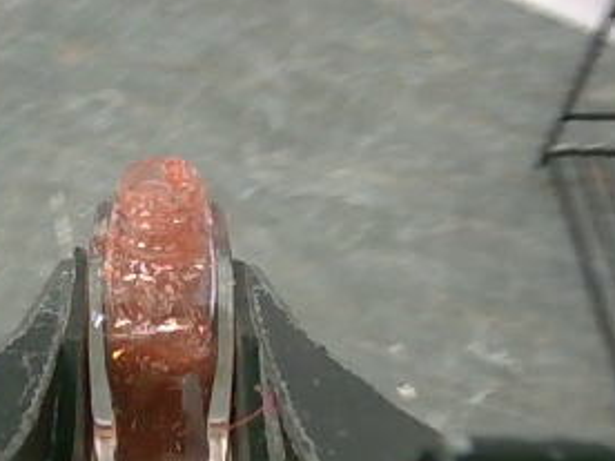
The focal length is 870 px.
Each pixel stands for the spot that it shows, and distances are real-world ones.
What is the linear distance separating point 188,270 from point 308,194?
470mm

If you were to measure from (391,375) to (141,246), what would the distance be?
1.351ft

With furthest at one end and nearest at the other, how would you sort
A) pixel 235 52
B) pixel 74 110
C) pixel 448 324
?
pixel 235 52
pixel 74 110
pixel 448 324

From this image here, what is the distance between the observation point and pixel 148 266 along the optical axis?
11.7 cm

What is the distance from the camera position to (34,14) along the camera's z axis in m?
0.671

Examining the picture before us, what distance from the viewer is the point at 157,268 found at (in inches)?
4.60

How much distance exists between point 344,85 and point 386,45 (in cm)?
5.7

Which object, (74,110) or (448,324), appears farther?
(74,110)

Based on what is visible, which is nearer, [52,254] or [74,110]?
[52,254]

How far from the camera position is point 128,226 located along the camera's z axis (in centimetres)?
11.7

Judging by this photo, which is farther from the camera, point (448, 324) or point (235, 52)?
point (235, 52)

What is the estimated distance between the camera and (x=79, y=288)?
0.433ft

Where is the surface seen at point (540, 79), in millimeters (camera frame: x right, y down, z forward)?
(170, -113, 668)

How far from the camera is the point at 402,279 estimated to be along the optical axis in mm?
553

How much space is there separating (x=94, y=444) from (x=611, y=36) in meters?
0.664

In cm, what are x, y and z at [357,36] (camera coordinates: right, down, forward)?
(3.8, -15.1, 68.1)

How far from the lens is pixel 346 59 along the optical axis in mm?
664

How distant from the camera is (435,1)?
2.338 ft

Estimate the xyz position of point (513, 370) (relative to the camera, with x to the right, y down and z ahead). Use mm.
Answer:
(115, 79, 524)

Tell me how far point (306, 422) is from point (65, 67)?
596 millimetres

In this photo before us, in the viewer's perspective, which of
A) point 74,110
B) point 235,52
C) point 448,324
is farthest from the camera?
point 235,52

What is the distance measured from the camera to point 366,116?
2.071ft

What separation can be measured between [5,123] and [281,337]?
0.536m
